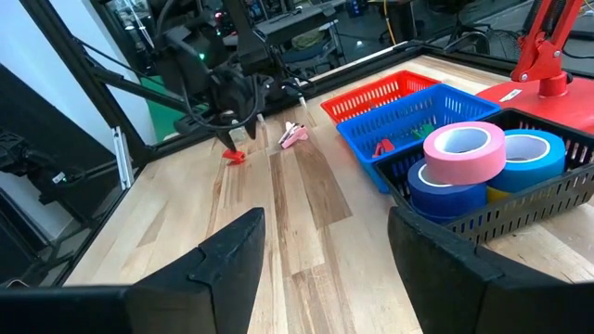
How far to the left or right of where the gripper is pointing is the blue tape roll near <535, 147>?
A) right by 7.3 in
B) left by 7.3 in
A
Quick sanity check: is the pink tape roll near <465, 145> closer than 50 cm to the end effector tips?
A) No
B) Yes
B
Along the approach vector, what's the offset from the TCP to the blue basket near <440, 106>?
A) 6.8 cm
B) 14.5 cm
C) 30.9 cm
C
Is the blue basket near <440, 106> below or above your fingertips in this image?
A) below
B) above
B
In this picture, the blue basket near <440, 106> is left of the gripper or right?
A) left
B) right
B
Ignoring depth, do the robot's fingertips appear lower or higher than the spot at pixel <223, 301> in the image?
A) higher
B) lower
A
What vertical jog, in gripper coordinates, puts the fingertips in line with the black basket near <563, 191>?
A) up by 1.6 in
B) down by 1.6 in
B
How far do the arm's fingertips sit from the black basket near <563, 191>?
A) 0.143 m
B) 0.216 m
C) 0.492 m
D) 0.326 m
B
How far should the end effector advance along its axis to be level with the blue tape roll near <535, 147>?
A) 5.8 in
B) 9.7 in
A
